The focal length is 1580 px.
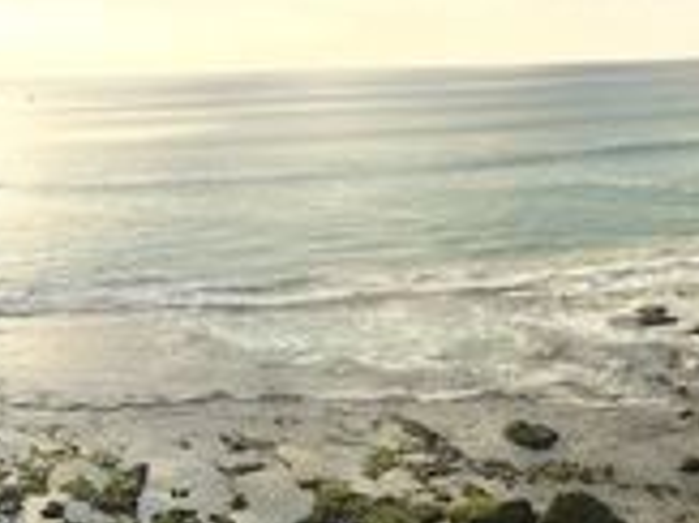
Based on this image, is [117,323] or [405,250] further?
[405,250]

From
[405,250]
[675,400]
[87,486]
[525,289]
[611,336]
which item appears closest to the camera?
[87,486]

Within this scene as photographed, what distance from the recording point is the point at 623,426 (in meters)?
37.9

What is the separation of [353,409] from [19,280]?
2823 centimetres

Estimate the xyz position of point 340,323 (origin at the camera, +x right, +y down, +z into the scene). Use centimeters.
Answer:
(-31, 201, 5229)

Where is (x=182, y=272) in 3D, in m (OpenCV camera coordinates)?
(-6.92, 0.42, 65.24)

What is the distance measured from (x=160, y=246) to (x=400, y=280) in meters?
16.7

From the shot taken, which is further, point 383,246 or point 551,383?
point 383,246

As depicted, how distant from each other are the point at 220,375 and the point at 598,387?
10.5 m

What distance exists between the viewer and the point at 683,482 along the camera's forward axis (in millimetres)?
33463

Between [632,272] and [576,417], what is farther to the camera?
[632,272]

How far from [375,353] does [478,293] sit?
1082 centimetres

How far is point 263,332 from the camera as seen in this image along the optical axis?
168ft

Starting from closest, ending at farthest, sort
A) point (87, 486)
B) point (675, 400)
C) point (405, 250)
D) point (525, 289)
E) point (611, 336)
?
point (87, 486) < point (675, 400) < point (611, 336) < point (525, 289) < point (405, 250)

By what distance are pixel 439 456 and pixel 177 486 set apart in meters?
5.86

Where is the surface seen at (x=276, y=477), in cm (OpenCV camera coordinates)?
(-158, 459, 3422)

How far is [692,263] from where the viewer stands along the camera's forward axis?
6222 centimetres

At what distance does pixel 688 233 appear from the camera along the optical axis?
71.2 metres

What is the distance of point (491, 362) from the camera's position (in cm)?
4523

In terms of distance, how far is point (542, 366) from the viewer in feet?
146

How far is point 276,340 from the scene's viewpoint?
163ft

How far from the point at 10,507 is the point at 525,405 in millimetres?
13707

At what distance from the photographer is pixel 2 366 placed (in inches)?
1842
